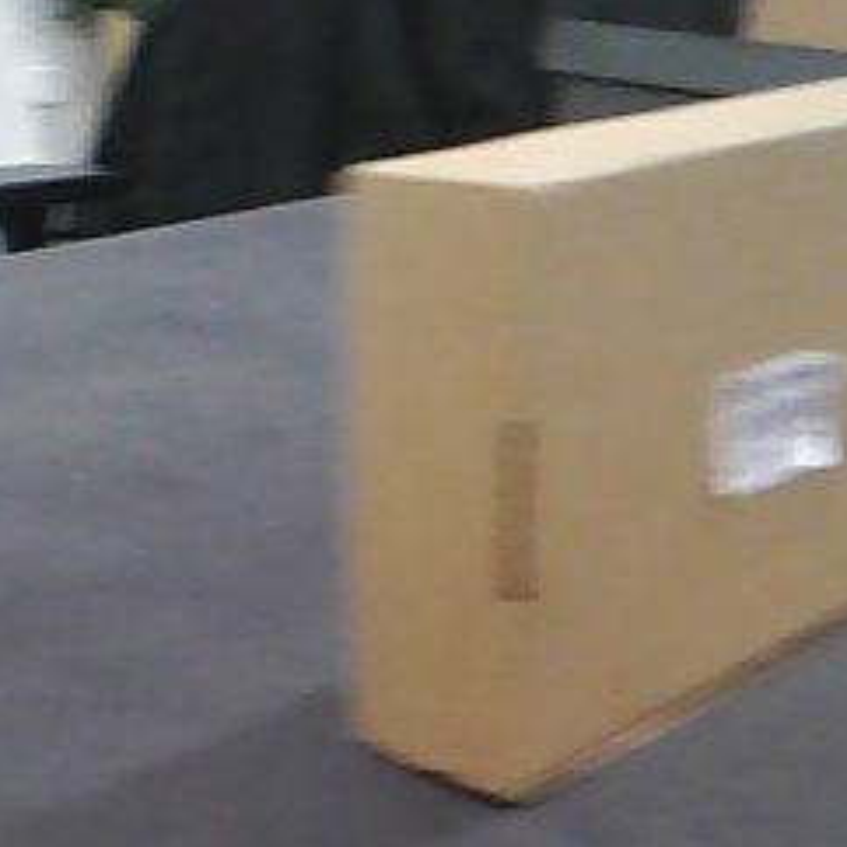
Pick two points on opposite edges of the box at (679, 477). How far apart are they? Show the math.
Real span ~ 16.6 cm
Edge pixels: (677, 714), (684, 108)
Span in pixels = sqrt((684 - 677)**2 + (714 - 108)**2) = 606 px
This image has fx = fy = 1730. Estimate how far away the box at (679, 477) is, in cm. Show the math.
Depth = focal length * real span / span in pixels = 1730 * 16.6 / 606 = 47.4 cm
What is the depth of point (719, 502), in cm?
47.8
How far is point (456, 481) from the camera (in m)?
0.43
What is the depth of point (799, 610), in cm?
52.9
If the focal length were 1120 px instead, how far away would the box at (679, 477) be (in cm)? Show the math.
Depth = focal length * real span / span in pixels = 1120 * 16.6 / 606 = 30.7 cm
